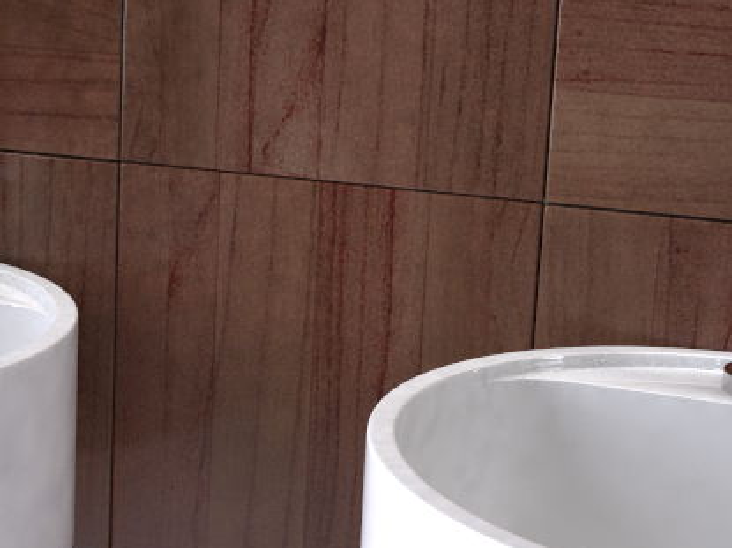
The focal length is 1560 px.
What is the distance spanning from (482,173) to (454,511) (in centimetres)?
38

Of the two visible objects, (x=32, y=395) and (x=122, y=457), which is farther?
(x=122, y=457)

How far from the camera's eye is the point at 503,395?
1011 mm

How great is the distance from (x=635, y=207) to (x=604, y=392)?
133 mm

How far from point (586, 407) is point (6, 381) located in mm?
365

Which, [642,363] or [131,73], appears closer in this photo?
[642,363]

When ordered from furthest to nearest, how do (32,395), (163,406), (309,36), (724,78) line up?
1. (163,406)
2. (309,36)
3. (724,78)
4. (32,395)

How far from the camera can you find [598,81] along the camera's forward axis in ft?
3.45

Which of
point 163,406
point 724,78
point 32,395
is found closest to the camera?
point 32,395

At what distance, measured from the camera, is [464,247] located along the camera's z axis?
3.61 ft

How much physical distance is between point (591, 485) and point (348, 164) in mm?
275

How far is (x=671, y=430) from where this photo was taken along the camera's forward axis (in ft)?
3.30

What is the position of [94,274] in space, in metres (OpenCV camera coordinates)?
(-0.21, 0.00, 1.18)

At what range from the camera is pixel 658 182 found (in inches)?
41.5

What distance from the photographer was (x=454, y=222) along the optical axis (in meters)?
1.10

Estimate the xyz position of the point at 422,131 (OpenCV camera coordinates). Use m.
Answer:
(0.04, -0.10, 1.09)

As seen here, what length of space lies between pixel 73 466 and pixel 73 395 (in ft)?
0.17

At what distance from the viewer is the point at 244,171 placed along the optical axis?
3.72 ft

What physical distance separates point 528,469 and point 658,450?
82 mm

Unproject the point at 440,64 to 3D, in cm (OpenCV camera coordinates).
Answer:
(5, -14, 108)

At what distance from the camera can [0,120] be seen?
46.4 inches

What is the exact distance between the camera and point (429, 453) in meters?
0.96
